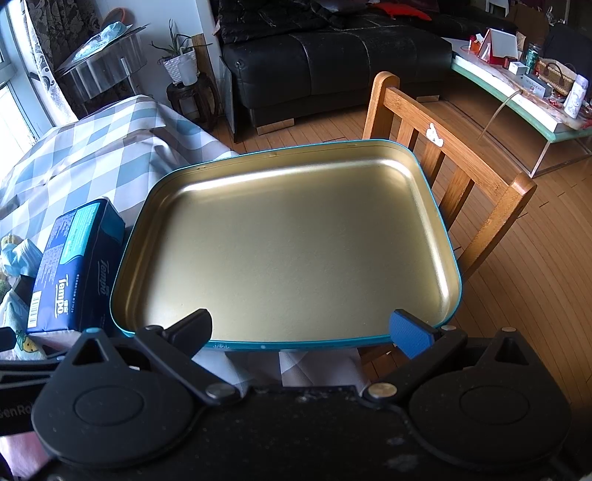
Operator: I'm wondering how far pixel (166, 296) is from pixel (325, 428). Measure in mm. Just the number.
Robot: 235
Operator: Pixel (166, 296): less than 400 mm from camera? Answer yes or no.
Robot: yes
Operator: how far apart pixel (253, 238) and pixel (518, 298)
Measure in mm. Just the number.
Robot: 727
